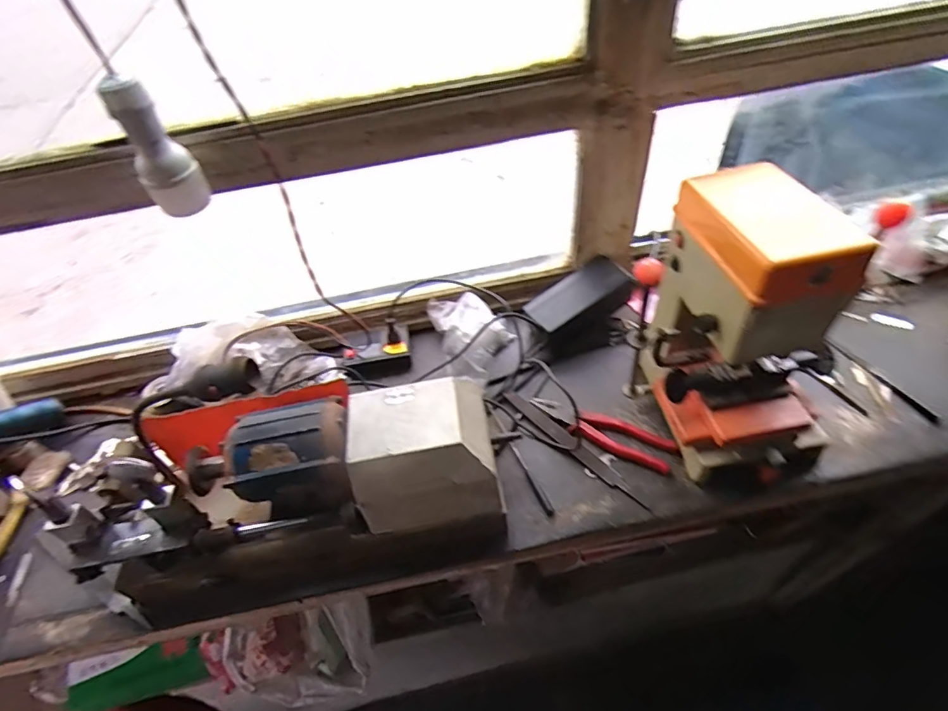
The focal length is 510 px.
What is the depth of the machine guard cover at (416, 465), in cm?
57.2
